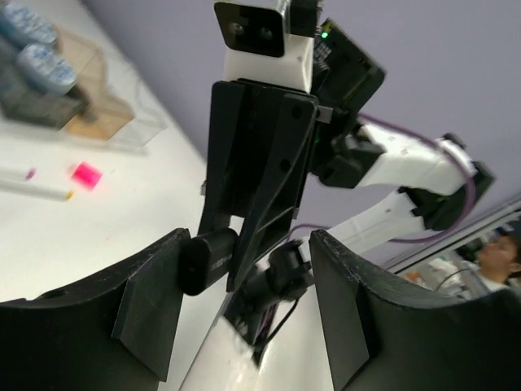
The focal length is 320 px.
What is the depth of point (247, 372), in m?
0.50
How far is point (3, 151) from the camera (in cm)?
36.6
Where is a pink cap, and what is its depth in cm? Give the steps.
Location: (85, 174)
Endpoints: (81, 183), (92, 167)
Span in the image = sqrt((92 - 81)**2 + (183 - 167)**2) = 19 px
Real span ~ 2.7 cm
Depth = focal length * real span / span in the image = 320 * 2.7 / 19 = 45.5 cm
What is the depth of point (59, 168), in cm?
41.7
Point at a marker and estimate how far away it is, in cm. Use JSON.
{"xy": [24, 187], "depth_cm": 35.7}
